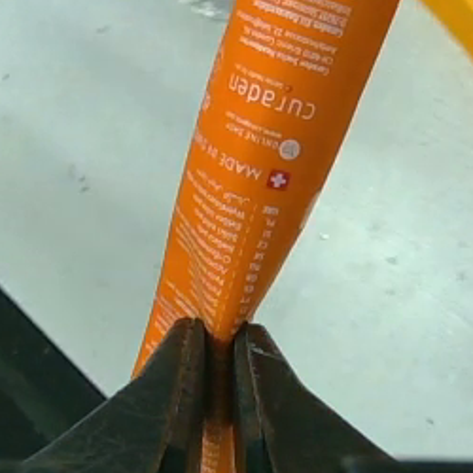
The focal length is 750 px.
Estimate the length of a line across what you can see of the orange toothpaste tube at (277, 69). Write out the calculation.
True size ≈ 2.5 cm
Endpoints: (220, 48), (356, 100)
Apparent size = √((356 − 220)² + (100 − 48)²) = 146 px
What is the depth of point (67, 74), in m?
0.525
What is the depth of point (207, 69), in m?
0.460
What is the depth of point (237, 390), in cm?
10.8
